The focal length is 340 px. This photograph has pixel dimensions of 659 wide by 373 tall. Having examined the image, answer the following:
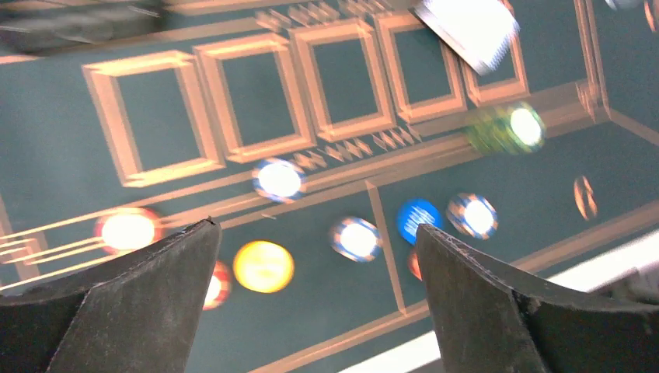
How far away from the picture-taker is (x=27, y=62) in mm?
274

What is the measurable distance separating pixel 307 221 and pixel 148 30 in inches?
8.71

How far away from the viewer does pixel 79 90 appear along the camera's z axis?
0.932 feet

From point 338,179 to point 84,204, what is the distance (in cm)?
23.1

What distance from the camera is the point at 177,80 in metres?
0.303

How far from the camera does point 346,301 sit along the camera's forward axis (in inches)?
13.95

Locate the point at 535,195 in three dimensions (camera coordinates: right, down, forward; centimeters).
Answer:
(25.5, 0.6, 41.1)

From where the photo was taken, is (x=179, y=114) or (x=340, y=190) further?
(x=340, y=190)

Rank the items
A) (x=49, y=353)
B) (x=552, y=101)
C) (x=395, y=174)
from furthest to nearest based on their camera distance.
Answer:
(x=552, y=101), (x=395, y=174), (x=49, y=353)

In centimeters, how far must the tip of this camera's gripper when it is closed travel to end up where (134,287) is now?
7.7

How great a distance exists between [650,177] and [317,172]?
0.472 m

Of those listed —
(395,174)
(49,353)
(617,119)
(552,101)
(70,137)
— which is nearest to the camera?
(49,353)

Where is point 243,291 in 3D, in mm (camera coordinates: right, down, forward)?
(-82, 97, 327)

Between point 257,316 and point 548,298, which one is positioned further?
point 257,316

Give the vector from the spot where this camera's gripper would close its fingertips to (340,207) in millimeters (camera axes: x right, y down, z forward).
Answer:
(19, 0, 199)

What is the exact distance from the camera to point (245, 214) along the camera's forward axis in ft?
1.063

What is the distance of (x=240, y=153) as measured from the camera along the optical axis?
1.052 ft

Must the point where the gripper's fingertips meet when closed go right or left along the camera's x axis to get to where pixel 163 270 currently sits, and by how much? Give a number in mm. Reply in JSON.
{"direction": "left", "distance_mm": 45}

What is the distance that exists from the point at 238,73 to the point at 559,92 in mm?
387

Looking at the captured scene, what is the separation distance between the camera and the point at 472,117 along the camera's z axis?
1.258 ft

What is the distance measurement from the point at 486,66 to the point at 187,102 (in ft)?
1.073

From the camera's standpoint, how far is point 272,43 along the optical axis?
0.324 meters

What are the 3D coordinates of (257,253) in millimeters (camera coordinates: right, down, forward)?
(-67, 61, 325)

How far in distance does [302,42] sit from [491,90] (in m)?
0.225

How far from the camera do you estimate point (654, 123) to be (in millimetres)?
457

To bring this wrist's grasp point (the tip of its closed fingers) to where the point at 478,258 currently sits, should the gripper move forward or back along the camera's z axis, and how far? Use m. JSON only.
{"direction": "back", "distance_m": 0.048}

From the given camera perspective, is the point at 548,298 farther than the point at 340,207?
No
